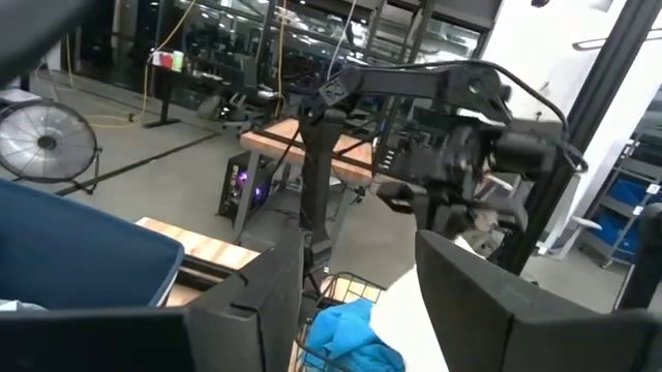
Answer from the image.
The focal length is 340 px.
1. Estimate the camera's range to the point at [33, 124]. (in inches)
88.8 inches.
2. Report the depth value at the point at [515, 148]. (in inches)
Approximately 16.4 inches.
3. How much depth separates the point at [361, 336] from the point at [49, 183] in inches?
My estimate is 71.6 inches.
